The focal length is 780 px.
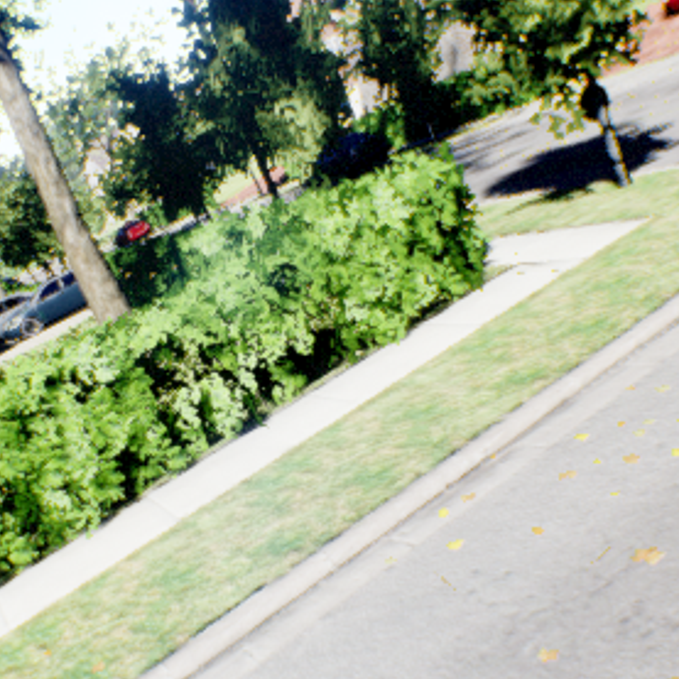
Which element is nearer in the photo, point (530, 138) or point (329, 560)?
point (329, 560)

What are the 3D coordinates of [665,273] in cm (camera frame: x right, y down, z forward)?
(315, -63, 826)

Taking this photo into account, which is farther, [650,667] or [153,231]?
[153,231]

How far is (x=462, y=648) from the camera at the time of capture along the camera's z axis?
173 inches

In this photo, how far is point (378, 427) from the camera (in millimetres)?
7418

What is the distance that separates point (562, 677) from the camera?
155 inches

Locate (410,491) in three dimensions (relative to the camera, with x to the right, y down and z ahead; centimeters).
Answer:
(51, 117, 604)

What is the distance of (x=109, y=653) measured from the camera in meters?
5.46

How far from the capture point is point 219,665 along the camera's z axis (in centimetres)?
505

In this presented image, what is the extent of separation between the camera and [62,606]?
6438 mm

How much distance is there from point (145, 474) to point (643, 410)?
193 inches

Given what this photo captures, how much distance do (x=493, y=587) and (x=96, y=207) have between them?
7089 centimetres

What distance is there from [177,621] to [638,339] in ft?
14.9

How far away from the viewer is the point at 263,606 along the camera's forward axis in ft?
17.5

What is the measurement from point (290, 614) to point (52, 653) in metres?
2.00

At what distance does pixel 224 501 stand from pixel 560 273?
492 centimetres

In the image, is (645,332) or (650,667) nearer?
(650,667)

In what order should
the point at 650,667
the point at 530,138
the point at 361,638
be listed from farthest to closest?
the point at 530,138 > the point at 361,638 > the point at 650,667

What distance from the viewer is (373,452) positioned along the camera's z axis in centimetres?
695

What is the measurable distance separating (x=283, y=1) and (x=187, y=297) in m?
11.6

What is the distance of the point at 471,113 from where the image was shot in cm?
3182

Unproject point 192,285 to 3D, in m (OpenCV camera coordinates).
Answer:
(-1.71, -0.60, 8.82)

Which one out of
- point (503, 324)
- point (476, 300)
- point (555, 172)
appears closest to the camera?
point (503, 324)
